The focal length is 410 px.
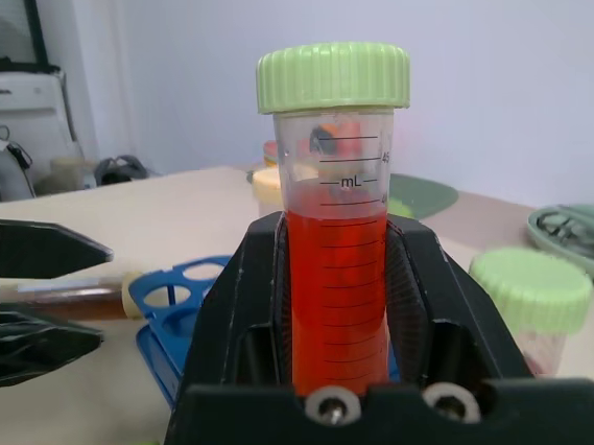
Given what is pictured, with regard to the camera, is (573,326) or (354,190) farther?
(573,326)

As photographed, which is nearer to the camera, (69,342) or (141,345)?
(69,342)

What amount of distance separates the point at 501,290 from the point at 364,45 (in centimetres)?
7.5

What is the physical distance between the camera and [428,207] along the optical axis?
539mm

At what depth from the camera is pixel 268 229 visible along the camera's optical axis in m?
0.089

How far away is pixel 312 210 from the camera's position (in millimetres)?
88

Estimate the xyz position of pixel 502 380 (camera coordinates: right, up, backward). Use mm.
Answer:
(31, -24, -61)

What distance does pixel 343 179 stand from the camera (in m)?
0.084

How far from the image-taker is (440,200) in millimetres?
565

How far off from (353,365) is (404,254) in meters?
0.034

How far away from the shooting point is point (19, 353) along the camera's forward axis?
121 mm

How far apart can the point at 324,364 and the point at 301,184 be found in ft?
0.145

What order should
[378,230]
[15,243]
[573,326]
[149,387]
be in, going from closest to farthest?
[378,230] < [573,326] < [15,243] < [149,387]

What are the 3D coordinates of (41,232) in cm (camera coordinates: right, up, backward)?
(-11.9, -0.5, -19.0)

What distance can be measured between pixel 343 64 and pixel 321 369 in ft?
0.227

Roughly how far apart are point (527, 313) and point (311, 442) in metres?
0.085

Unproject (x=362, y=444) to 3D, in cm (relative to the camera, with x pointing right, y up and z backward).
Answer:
(0.8, -2.8, -5.1)

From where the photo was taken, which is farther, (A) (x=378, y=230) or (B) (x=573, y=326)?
(B) (x=573, y=326)

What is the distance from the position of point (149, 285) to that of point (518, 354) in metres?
0.235

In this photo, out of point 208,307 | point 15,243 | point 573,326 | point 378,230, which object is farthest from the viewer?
point 15,243

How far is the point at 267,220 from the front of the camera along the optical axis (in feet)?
0.316

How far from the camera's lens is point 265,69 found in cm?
8.0

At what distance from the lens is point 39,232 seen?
7.46 inches
